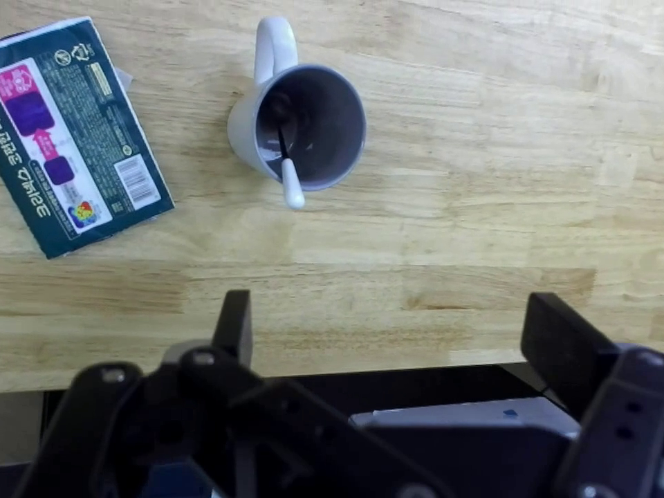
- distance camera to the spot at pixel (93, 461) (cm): 8.1
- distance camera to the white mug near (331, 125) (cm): 40.6
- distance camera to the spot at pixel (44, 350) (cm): 43.1
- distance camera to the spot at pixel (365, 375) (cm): 102.3
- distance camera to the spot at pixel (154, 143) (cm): 42.8
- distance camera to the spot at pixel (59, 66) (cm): 36.4
